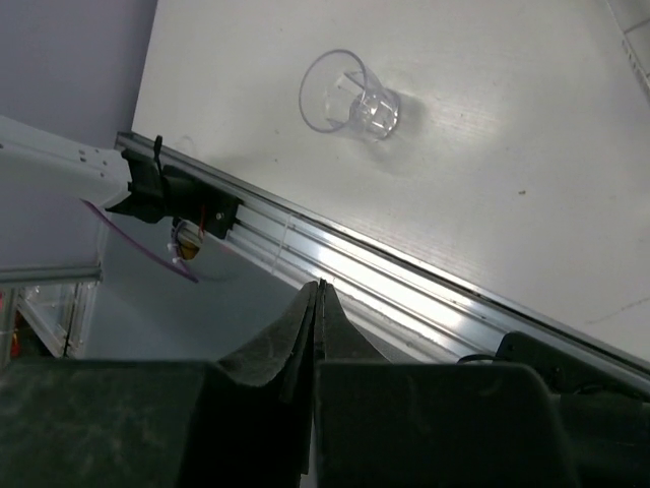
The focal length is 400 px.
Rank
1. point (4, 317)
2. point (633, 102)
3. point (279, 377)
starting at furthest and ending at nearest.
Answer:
point (4, 317) > point (633, 102) > point (279, 377)

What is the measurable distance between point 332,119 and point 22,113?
1.856ft

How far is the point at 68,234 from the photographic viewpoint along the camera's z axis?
800mm

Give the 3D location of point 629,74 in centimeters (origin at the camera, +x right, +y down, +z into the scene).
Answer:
(25.1, -14.1, 33.4)

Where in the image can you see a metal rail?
(407, 285)

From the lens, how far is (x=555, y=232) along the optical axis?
0.366 meters

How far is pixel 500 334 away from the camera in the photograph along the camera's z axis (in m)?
0.392

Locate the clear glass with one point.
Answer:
[350,98]

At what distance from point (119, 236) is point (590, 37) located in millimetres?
821

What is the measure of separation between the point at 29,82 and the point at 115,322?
0.464 m

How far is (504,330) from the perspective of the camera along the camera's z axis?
1.278 feet

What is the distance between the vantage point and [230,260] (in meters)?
0.615

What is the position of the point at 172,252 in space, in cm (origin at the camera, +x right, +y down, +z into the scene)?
(-28.0, 1.9, 69.2)

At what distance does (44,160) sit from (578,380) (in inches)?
22.03

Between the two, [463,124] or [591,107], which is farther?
[463,124]

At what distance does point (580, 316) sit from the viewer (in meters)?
0.354

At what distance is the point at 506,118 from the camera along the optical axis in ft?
1.280

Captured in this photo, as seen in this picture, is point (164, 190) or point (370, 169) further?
point (164, 190)

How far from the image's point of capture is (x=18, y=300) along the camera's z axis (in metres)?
1.116
